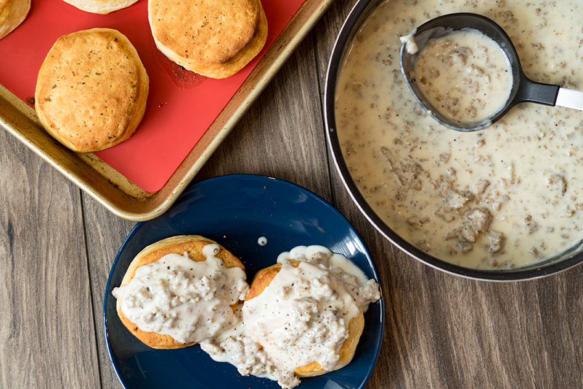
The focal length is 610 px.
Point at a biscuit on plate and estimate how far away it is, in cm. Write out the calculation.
Location: (156, 255)
Edges: (134, 334), (199, 235)
Size in the image = sqrt((199 - 134)^2 + (334 - 235)^2) = 118 px
Physical size: about 8.2 cm
Distance from the camera = focal length * physical size / size in the image = 610 * 8.2 / 118 = 42.4 cm
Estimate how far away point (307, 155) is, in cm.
45.5
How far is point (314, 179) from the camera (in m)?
0.46
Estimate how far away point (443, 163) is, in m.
0.42
